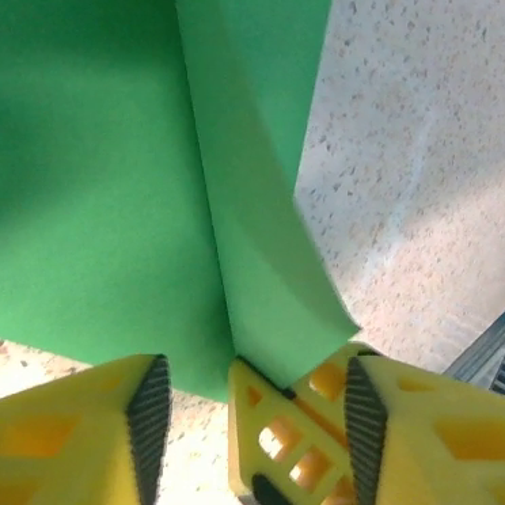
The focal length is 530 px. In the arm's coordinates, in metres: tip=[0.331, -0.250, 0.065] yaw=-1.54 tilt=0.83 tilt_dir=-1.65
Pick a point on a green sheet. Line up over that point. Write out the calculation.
Green sheet: at (109, 258)
Going straight down, the gripper lands at: (92, 252)
Offset right in the picture ≈ 0.004 m
Offset up in the picture ≈ -0.004 m
Picture right, in the arm's axes = (cos(yaw), sin(yaw)) = (cos(-1.54), sin(-1.54)) = (0.031, -1.000)
Picture up, in the arm's axes = (-sin(yaw), cos(yaw)) = (1.000, 0.031)
Move = offset right · picture right + offset up · picture up = 0.004 · (0.031, -1.000) + (-0.004) · (1.000, 0.031) = (-0.004, -0.004) m
Target = tip + move = (0.331, -0.250) + (-0.004, -0.004) = (0.327, -0.254) m
Distance to move = √((-0.004)² + (-0.004)²) = 0.006 m
Lined up before moving (within 0.02 m)? 0.006 < 0.02, so yes
